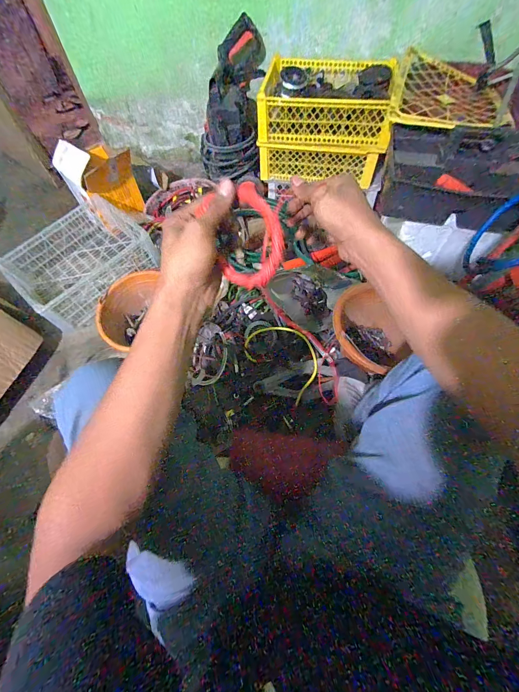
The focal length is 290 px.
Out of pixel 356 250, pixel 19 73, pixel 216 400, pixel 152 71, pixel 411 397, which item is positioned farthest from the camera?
pixel 19 73

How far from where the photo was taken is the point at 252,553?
1.380 ft

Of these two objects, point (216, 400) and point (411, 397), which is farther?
point (216, 400)

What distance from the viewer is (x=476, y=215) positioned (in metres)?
0.75

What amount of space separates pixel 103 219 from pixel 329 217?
105.7 centimetres

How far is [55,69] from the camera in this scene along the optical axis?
1.67m

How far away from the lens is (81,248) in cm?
107.7

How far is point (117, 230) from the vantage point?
1.08 m

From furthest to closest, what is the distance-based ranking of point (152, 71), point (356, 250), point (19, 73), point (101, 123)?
point (19, 73)
point (101, 123)
point (152, 71)
point (356, 250)

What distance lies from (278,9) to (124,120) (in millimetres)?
744

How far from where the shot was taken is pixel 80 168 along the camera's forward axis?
0.98m

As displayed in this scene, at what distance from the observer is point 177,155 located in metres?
1.37

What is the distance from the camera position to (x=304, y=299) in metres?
0.86

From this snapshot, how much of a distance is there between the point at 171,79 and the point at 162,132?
198mm

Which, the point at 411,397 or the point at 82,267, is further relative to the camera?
the point at 82,267

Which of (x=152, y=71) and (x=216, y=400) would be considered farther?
(x=152, y=71)

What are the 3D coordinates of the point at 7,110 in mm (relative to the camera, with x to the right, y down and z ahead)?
(-1003, -937, 1157)

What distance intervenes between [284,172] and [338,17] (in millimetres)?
456

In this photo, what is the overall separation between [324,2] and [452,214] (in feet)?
2.59

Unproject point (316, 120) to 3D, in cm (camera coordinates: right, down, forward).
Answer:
(17.5, -69.9, 89.9)

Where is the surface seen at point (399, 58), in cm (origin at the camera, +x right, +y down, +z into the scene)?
(43.1, -88.5, 89.4)

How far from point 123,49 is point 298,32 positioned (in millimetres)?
658

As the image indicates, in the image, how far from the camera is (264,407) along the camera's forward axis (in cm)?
82.1
